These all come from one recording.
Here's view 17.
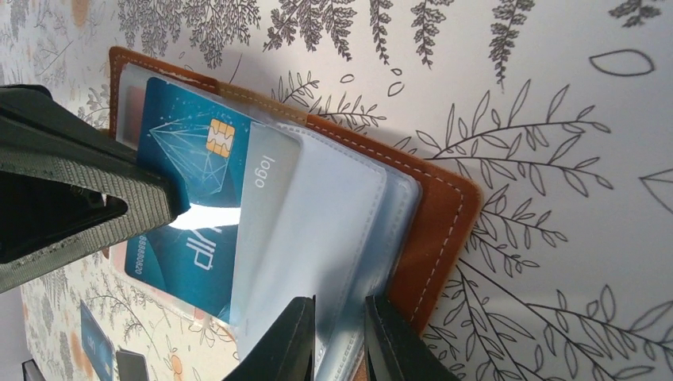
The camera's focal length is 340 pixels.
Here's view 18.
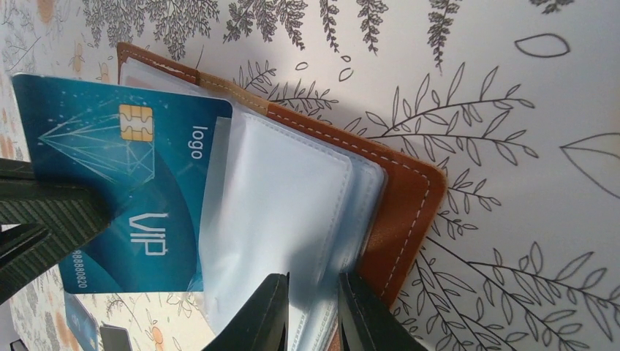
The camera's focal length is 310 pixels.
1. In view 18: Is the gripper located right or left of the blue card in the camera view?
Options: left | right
right
